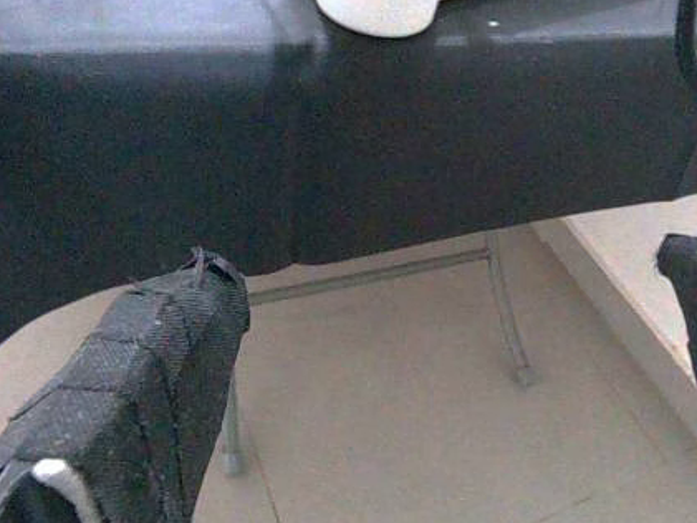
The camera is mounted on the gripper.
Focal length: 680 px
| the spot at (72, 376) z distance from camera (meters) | 0.071 |
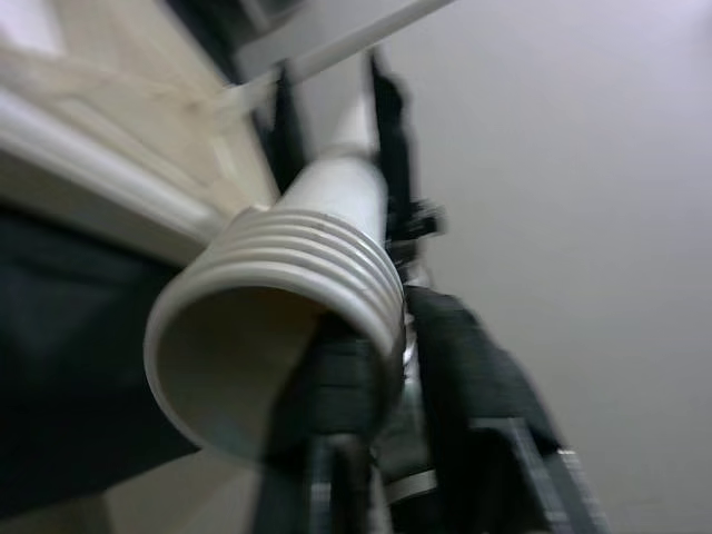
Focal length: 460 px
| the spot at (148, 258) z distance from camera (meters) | 0.325 |
